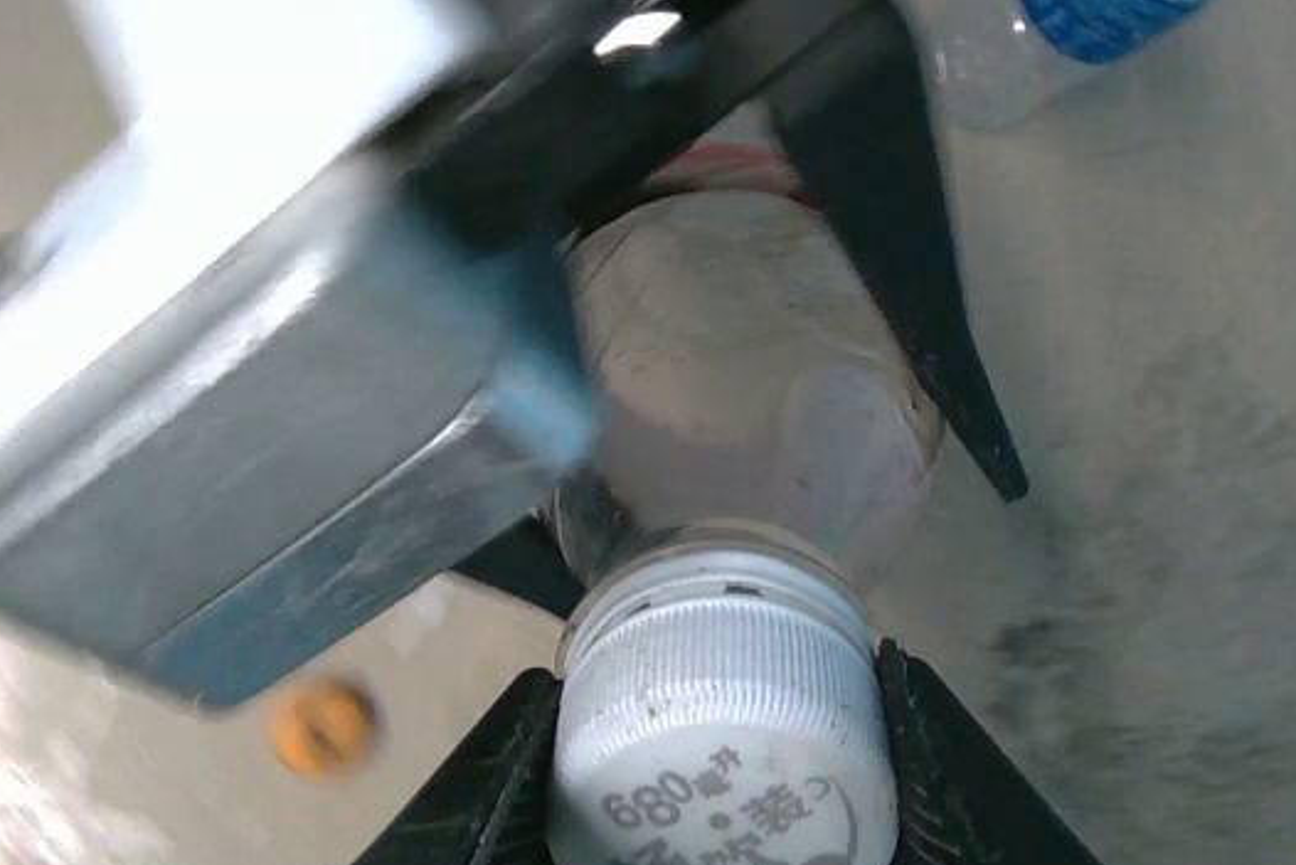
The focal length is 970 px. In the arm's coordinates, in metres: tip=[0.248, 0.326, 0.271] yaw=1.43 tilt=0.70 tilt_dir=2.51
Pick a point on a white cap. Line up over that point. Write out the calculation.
White cap: at (715, 787)
Where the gripper would land: (724, 712)
Gap right in the image ≈ -0.007 m
Gap up in the image ≈ -0.001 m
Image right, in the arm's axes = (cos(yaw), sin(yaw)) = (cos(1.43), sin(1.43)) = (0.140, 0.990)
Image up, in the arm's axes = (-sin(yaw), cos(yaw)) = (-0.990, 0.140)
Move = gap right × image right + gap up × image up = -0.007 × (0.140, 0.990) + (-0.001) × (-0.990, 0.140) = (0.000, -0.007) m
New position = tip + move = (0.248, 0.326) + (0.000, -0.007) = (0.248, 0.319) m
Distance to move = √(0.000² + (-0.007)²) = 0.007 m
Already lined up (within 0.02 m)? 0.007 < 0.02, so yes
